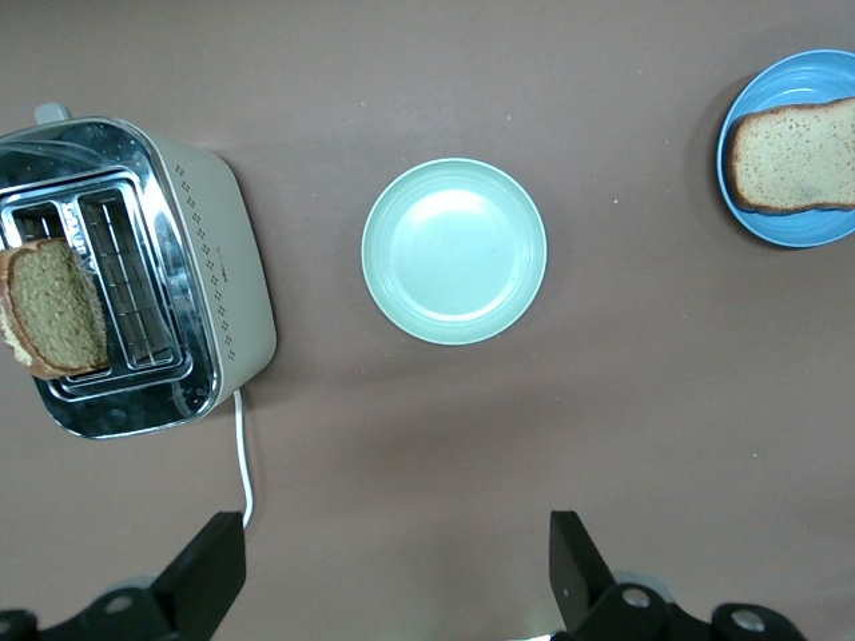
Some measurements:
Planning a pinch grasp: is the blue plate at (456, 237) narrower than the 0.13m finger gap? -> no
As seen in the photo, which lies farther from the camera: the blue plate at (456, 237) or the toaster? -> blue plate
